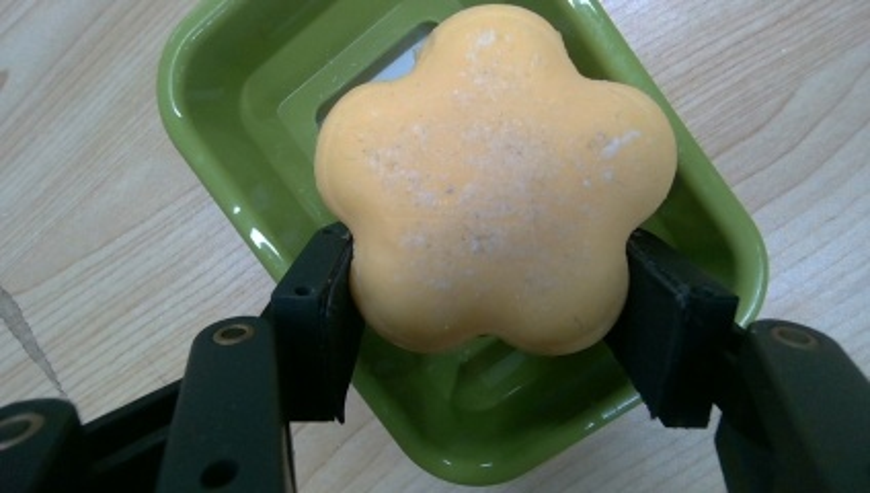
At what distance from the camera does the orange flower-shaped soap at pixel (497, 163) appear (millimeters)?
70mm
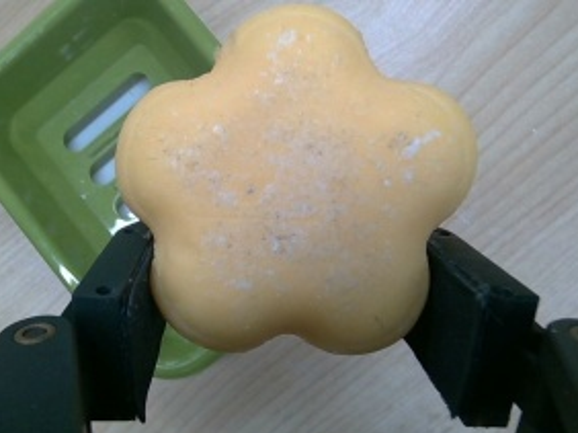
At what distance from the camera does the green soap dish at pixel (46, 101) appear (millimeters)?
171mm
